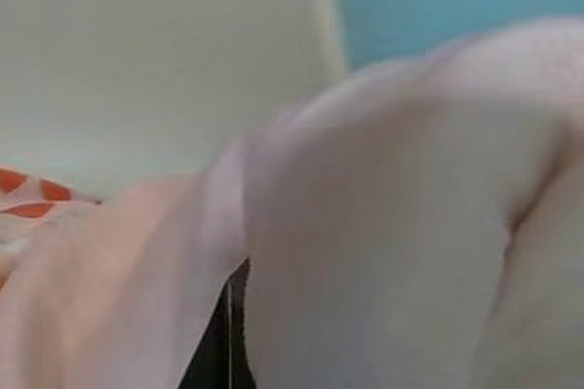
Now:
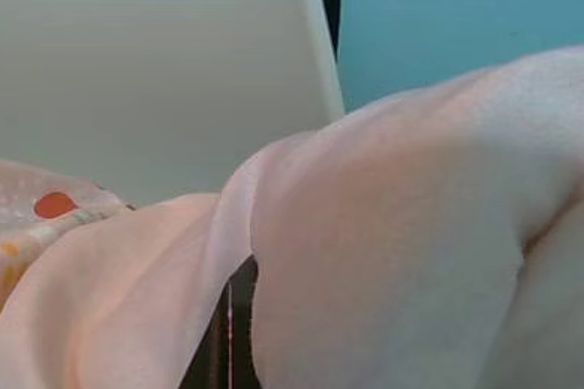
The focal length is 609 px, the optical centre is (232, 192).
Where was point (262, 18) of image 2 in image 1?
out of view
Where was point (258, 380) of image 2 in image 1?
on the gripper
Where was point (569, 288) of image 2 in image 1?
moved
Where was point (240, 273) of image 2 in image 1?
on the gripper
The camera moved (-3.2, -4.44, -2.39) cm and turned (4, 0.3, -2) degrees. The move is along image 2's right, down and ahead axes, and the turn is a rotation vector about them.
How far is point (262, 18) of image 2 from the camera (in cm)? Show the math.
Same point in image 1: out of view, so can't triangulate
Depth ~ 43.3 cm
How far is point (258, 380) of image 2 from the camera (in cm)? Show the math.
Same point in image 1: it moves with the camera, so can't triangulate
Depth ~ 6.8 cm
